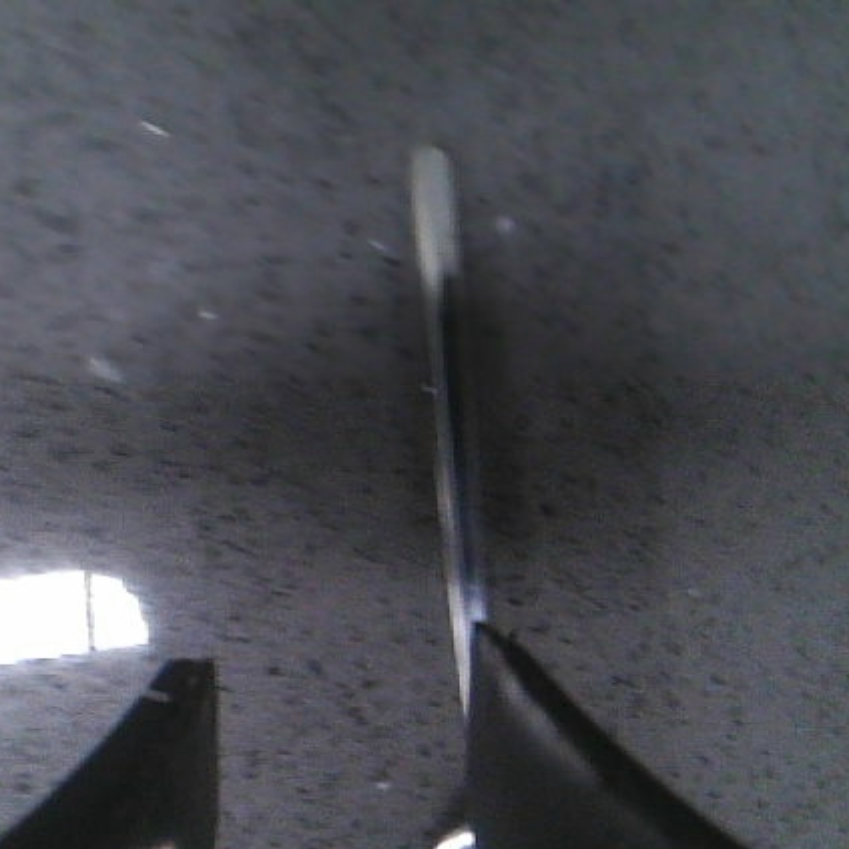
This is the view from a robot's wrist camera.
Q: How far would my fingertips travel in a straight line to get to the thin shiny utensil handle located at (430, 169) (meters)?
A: About 0.129 meters.
